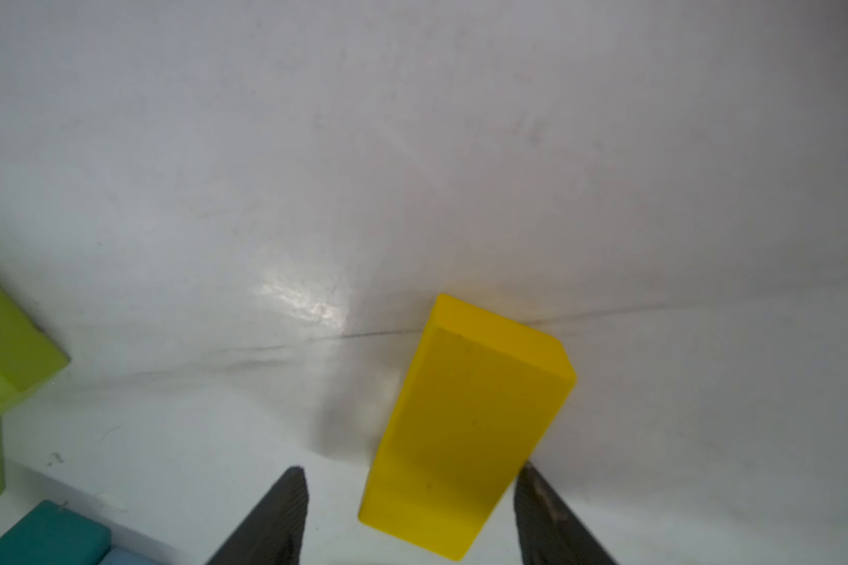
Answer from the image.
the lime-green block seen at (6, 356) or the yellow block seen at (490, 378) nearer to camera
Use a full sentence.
For the lime-green block seen at (6, 356) versus the yellow block seen at (490, 378), closer to the camera is the yellow block.
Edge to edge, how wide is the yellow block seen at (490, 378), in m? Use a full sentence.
The breadth of the yellow block seen at (490, 378) is about 0.032 metres.
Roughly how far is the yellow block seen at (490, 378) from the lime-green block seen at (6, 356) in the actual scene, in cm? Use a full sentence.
The yellow block seen at (490, 378) and the lime-green block seen at (6, 356) sit about 12.8 centimetres from each other.
